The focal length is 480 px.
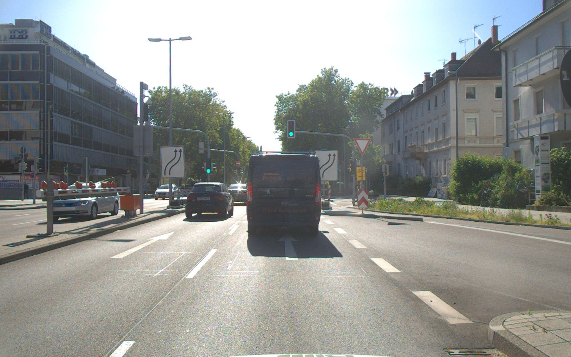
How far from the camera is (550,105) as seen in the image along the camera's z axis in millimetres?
30342

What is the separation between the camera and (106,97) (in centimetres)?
7303

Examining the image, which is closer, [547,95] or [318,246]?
[318,246]

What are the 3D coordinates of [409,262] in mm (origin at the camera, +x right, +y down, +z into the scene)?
(2218, 1554, 8969)

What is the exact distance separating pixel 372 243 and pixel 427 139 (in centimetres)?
4703

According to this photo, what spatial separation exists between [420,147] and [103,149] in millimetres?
46161

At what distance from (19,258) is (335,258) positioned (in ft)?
19.5

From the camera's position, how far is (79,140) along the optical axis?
210 ft

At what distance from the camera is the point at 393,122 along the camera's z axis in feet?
241

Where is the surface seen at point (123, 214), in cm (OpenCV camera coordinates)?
(-708, 157, 2035)

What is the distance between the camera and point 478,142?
4820cm

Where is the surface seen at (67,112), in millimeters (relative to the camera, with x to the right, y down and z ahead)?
(-27970, -7534, 60285)

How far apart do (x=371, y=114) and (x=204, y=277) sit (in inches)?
2899

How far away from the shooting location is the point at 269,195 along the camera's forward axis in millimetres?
12588

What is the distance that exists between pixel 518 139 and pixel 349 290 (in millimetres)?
31977

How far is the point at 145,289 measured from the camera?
6.64m

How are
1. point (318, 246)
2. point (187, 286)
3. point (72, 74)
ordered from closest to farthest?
point (187, 286)
point (318, 246)
point (72, 74)

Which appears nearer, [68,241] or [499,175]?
[68,241]

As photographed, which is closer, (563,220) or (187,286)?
(187,286)

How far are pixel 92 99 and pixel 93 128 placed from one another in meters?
4.01

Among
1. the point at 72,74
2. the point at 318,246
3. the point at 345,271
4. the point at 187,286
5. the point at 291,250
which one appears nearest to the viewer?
the point at 187,286

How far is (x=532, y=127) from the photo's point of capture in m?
30.5

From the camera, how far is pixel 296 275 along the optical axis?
7.91 metres
